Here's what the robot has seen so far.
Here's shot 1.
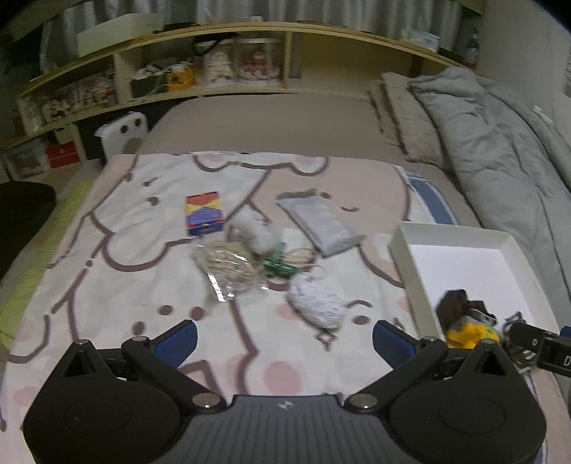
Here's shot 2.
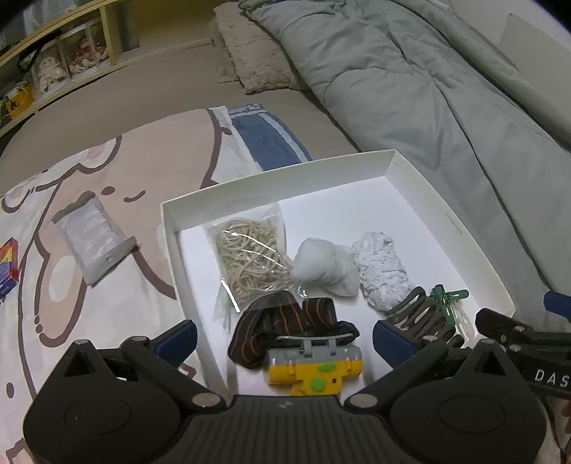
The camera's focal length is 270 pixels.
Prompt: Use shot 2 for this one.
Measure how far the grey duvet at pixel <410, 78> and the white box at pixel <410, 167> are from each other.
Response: 201 mm

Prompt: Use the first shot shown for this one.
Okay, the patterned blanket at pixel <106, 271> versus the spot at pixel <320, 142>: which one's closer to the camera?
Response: the patterned blanket at pixel <106, 271>

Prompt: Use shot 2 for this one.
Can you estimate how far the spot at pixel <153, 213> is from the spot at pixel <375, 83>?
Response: 401 mm

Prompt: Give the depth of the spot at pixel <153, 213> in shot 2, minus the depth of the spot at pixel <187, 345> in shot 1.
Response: 182 mm

